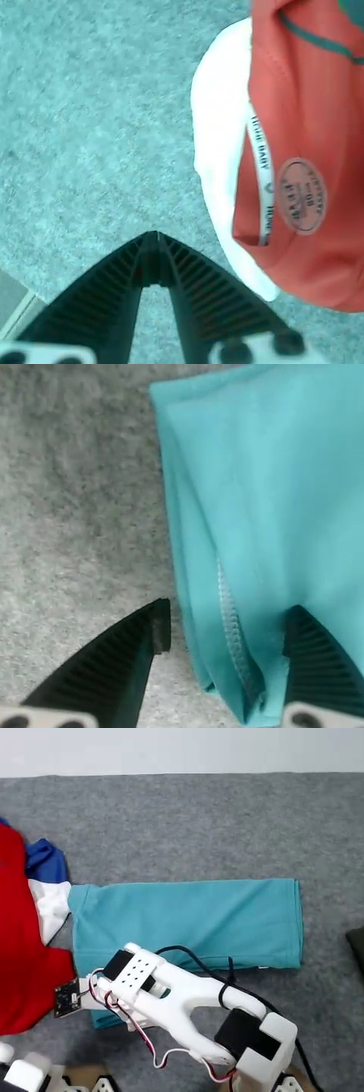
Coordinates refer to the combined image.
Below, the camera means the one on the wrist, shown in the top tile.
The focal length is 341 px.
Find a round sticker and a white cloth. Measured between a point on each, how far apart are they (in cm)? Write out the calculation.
Round sticker: at (305, 196), depth ≈ 16.2 cm
White cloth: at (219, 145), depth ≈ 19.5 cm
Difference across the image ≈ 4.6 cm
Depth difference = 19.5 − 16.2 = 3.3 cm
Distance = √(difference across the image² + depth difference²) = √(4.6² + 3.3²) = 5.7 cm
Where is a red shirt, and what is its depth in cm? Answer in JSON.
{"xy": [331, 114], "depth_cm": 16.4}
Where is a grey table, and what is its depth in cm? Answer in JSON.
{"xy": [67, 114], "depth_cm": 23.1}
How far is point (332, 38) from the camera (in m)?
0.162
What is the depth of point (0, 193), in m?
0.246
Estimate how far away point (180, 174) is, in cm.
22.6
